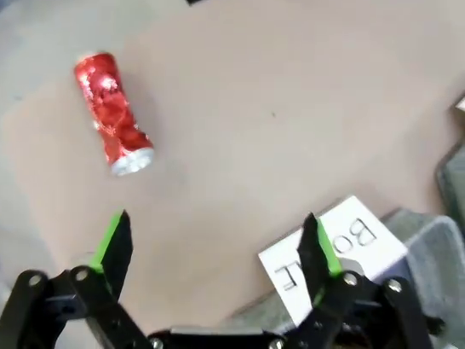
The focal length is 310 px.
Operator: What's the red can's width?
(A) 28 mm (B) 42 mm
Robot: (B)
Operator: Tell me how far into the scene the red can sits, measured from the camera.
(A) 305 mm (B) 575 mm
Robot: (A)
